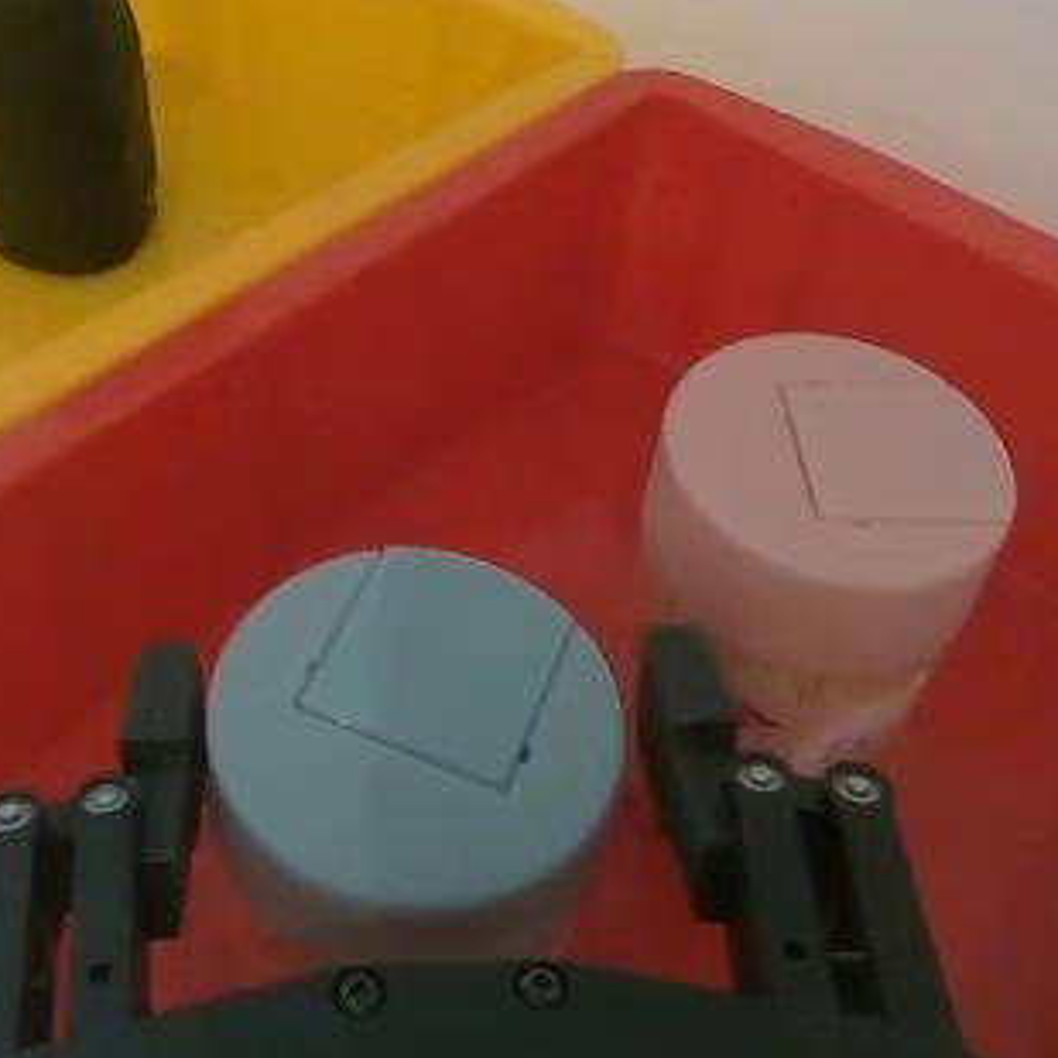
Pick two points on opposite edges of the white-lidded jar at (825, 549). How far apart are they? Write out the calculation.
Physical size ~ 4.9 cm
Edge pixels: (652, 463), (967, 620)
Size in the image = sqrt((967 - 652)**2 + (620 - 463)**2) = 352 px
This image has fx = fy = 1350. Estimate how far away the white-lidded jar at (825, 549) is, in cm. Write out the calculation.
Distance = focal length * physical size / size in the image = 1350 * 4.9 / 352 = 18.8 cm
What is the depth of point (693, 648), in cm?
16.8
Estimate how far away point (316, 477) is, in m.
0.276
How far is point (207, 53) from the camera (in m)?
0.404
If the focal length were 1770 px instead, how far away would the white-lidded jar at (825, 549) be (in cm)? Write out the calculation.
Distance = focal length * physical size / size in the image = 1770 * 4.9 / 352 = 24.6 cm
